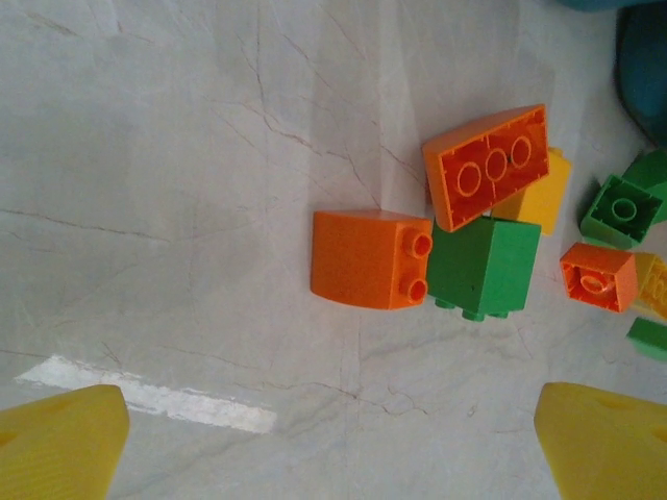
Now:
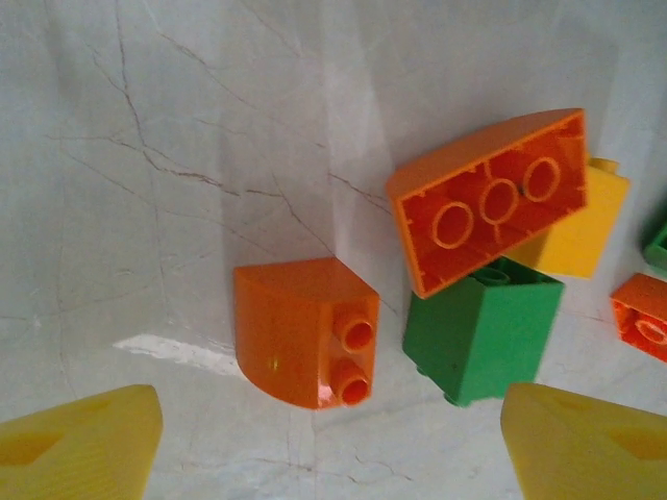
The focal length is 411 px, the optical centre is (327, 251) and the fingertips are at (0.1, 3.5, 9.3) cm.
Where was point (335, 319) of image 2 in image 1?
[405, 232]
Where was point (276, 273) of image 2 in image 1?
[347, 212]
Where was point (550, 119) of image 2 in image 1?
[524, 110]
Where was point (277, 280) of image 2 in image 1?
[351, 216]
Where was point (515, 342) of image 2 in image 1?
[514, 268]
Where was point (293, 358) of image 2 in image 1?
[372, 266]
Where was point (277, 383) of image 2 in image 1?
[353, 292]
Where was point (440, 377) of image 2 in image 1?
[460, 299]
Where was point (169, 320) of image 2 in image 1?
[266, 250]
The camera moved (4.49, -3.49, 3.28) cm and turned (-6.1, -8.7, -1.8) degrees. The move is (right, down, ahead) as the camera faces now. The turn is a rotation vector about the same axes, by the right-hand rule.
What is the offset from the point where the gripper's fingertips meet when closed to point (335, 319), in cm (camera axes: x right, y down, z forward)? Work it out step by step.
Match in image 1: (405, 232)
Lens distortion: small
Corrected for the turn = (405, 232) rotated by (6.1, 8.7, 1.8) degrees = (475, 190)
Parallax in x = 475 - 335 = 140 px
Pixels from centre = 475 - 327 = 148 px
Depth = (focal length · move right - pixels from centre · move ahead) / parallax = (411 · 4.49 - 148 · 3.28) / 140 = (1845.39 - 485.44) / 140 = 1359.95 / 140 = 9.7 cm
Right of the camera = (x - centre x) · depth / focal length = (335 - 327) · 9.7 / 411 = 0.2 cm
Down from the camera = (y - centre y) · depth / focal length = (319 - 251) · 9.7 / 411 = 1.6 cm
From the fingertips = (right, down, depth) - fingertips = (0.2, 1.6, 9.7) - (0.1, 3.5, 9.3) = (0.1, -1.9, 0.4) cm
Between the fingers? maybe
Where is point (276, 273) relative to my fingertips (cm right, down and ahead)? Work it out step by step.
Match in image 1: (347, 212)
Lens distortion: small
Corrected for the turn = (347, 212) rotated by (6.1, 8.7, 1.8) degrees = (413, 168)
Parallax in x = 413 - 276 = 137 px
Pixels from centre = 413 - 327 = 86 px
Depth = (focal length · move right - pixels from centre · move ahead) / parallax = (411 · 4.49 - 86 · 3.28) / 137 = (1845.39 - 282.08) / 137 = 1563.31 / 137 = 11.4 cm
Right of the camera = (x - centre x) · depth / focal length = (276 - 327) · 11.4 / 411 = -1.4 cm
Down from the camera = (y - centre y) · depth / focal length = (273 - 251) · 11.4 / 411 = 0.6 cm
From the fingertips = (right, down, depth) - fingertips = (-1.4, 0.6, 11.4) - (0.1, 3.5, 9.3) = (-1.5, -2.9, 2.1) cm
Between the fingers? no
